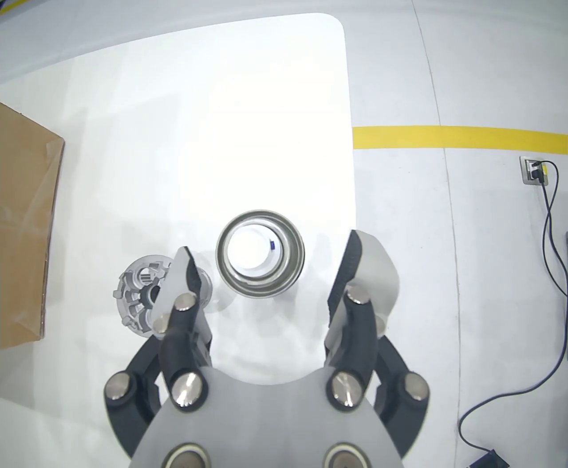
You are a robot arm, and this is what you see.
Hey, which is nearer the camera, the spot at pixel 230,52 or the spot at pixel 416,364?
The spot at pixel 230,52.

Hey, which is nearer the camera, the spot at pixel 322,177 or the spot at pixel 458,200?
The spot at pixel 322,177.

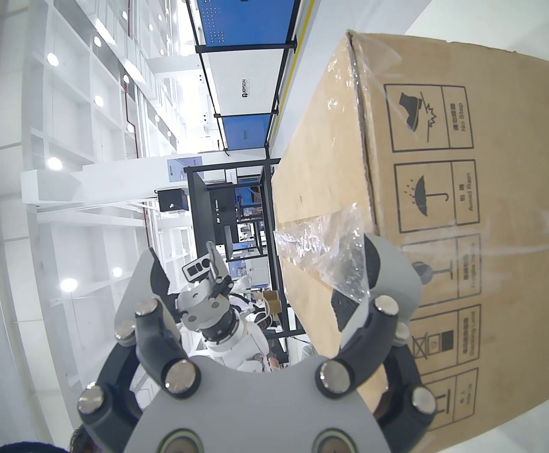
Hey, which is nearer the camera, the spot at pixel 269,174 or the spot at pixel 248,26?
The spot at pixel 269,174.

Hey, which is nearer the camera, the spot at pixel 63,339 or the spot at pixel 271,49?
The spot at pixel 271,49.

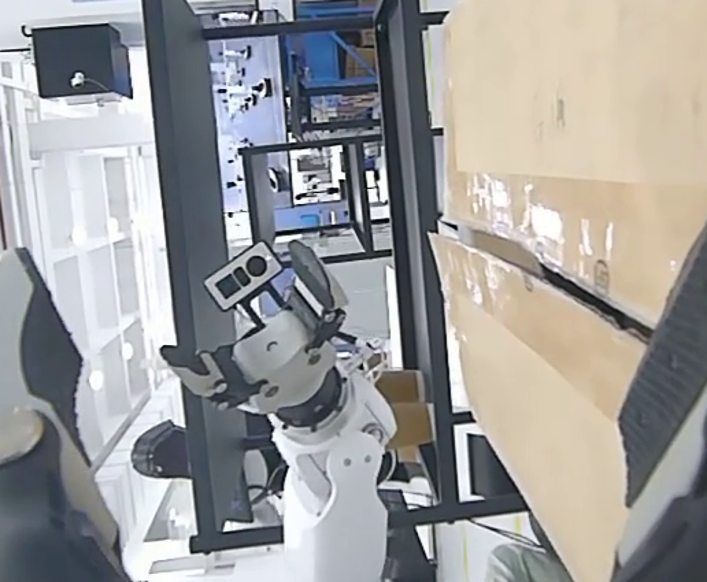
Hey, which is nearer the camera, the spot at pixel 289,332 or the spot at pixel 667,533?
The spot at pixel 667,533.

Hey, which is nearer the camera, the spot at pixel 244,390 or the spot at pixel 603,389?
The spot at pixel 603,389.

